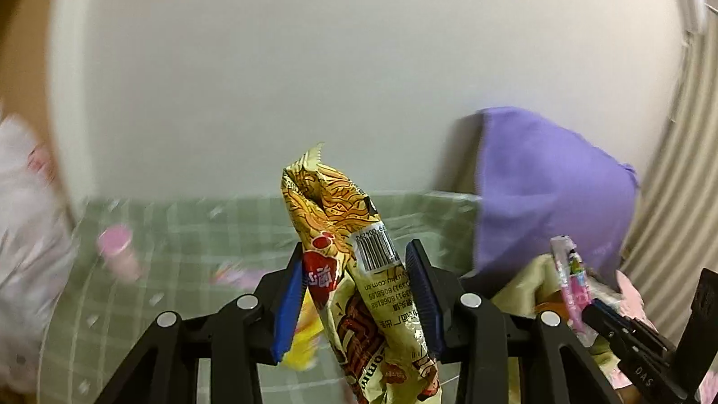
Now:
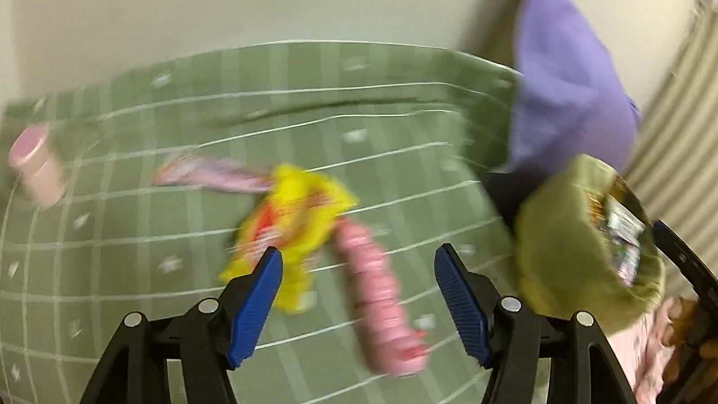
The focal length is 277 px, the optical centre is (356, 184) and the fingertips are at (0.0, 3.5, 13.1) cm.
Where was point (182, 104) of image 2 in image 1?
[230, 230]
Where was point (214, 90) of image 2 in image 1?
[253, 222]
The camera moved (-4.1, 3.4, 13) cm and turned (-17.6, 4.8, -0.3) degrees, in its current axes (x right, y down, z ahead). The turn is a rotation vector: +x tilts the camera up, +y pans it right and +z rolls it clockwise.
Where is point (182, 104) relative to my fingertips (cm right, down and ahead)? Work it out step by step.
In image 1: (230, 230)
Lens distortion: too large to triangulate
Depth ≈ 22.7 cm
Right of the camera ≈ -17.3 cm
Down from the camera ≈ -7.9 cm
From the fingertips = (right, down, depth) − fingertips = (-17.3, -7.9, 22.7) − (0.0, 3.5, 13.1) = (-17.3, -11.4, 9.6) cm
Would the fingertips close on that exact spot? no
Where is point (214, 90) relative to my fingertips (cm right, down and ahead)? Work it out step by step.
In image 1: (253, 222)
Lens distortion: too large to triangulate
Depth ≈ 23.1 cm
Right of the camera ≈ -13.8 cm
Down from the camera ≈ -9.1 cm
From the fingertips = (right, down, depth) − fingertips = (-13.8, -9.1, 23.1) − (0.0, 3.5, 13.1) = (-13.8, -12.6, 10.0) cm
Would the fingertips close on that exact spot? no
